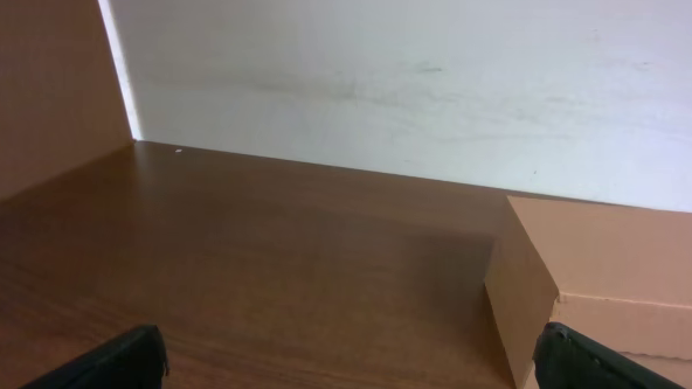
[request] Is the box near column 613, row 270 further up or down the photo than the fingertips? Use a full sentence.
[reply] In the photo, the box near column 613, row 270 appears further up.
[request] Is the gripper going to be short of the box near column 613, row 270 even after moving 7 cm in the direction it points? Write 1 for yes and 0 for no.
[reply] 1
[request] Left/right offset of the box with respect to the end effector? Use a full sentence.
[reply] The left/right gap between the gripper fingers and the box measures 17.1 cm to the right.
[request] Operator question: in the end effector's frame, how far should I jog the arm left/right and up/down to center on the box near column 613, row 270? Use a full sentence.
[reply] Aligning the claw with the box near column 613, row 270 in the end effector's frame takes 17.1 cm to the right and 7.5 cm down.
